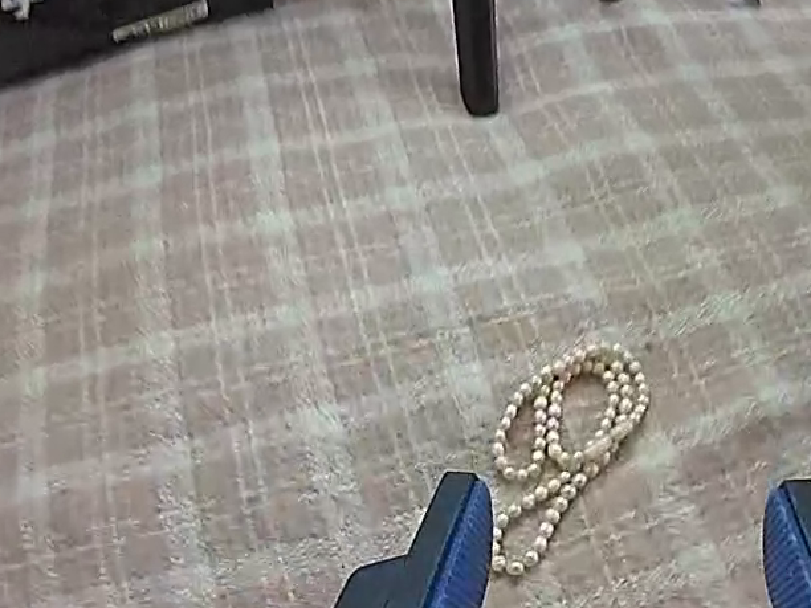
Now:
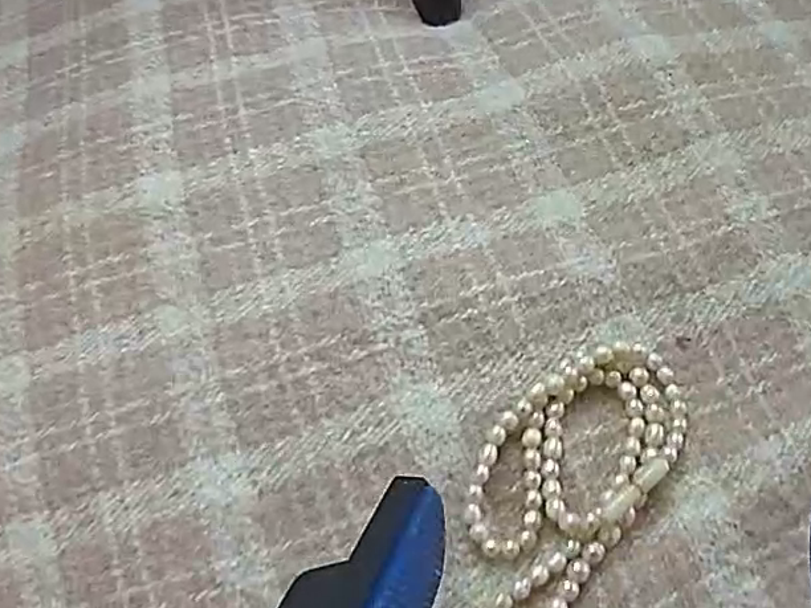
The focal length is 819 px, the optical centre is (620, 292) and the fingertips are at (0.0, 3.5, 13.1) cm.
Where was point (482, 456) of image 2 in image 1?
[506, 412]
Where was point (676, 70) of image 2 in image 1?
[656, 159]
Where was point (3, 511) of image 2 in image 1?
[150, 437]
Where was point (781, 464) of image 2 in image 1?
[713, 430]
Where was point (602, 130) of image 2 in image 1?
[600, 200]
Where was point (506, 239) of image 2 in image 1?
[528, 272]
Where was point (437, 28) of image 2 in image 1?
[480, 119]
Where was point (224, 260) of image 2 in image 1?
[325, 275]
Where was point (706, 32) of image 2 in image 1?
[682, 130]
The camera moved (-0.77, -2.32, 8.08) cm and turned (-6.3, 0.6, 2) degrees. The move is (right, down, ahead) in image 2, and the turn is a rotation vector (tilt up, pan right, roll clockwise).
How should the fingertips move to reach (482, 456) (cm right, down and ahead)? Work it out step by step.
Same point in image 1: (506, 412)
Lens distortion: small
Corrected for the turn = (506, 412) rotated by (6.3, -0.6, -2) degrees = (501, 325)
Parallax in y = 325 - 456 = -131 px
Pixels from centre = 325 - 292 = 33 px
Depth = (focal length * move down - pixels from centre * move ahead) / parallax = (819 * (-2.32) - 33 * 8.08) / (-131) = (-1900.08 - 266.64) / (-131) = -2166.72 / (-131) = 16.5 cm
Right of the camera = (x - centre x) * depth / focal length = (482 - 620) * 16.5 / 819 = -2.8 cm
Down from the camera = (y - centre y) * depth / focal length = (456 - 292) * 16.5 / 819 = 3.3 cm
Offset = (right, down, depth) - fingertips = (-2.8, 3.3, 16.5) - (0.0, 3.5, 13.1) = (-2.8, -0.2, 3.4) cm
Is that point where the fingertips would close? no
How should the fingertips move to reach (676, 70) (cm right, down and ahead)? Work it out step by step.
Same point in image 1: (656, 159)
Lens distortion: small
Corrected for the turn = (656, 159) rotated by (6.3, -0.6, -2) degrees = (642, 64)
Parallax in x = 642 - 676 = -34 px
Pixels from centre = 642 - 620 = 22 px
Depth = (focal length * move right - pixels from centre * move ahead) / parallax = (819 * (-0.77) - 22 * 8.08) / (-34) = (-630.63 - 177.76) / (-34) = -808.39 / (-34) = 23.8 cm
Right of the camera: about 1.7 cm
Down from the camera: about -6.6 cm
Offset = (right, down, depth) - fingertips = (1.7, -6.6, 23.8) - (0.0, 3.5, 13.1) = (1.7, -10.1, 10.7) cm
Is that point where the fingertips would close? no
